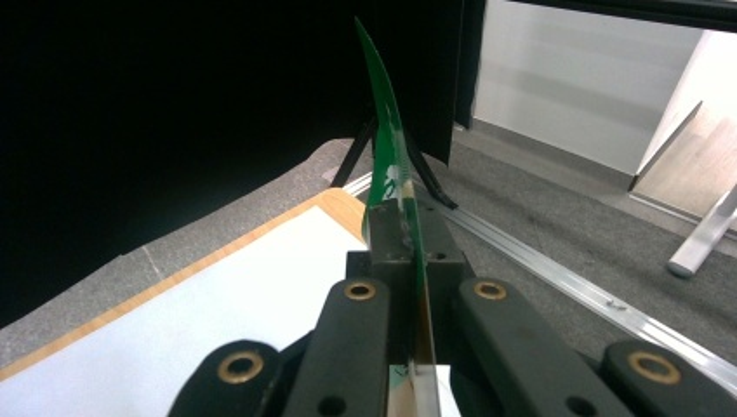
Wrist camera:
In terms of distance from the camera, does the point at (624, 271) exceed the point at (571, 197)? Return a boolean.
False

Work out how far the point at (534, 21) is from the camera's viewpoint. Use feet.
About 4.6 ft

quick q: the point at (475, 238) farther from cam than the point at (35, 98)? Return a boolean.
True

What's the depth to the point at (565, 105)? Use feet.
About 4.8 ft

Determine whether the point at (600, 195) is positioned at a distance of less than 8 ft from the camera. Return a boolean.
True

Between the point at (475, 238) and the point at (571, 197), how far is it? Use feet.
About 1.5 ft

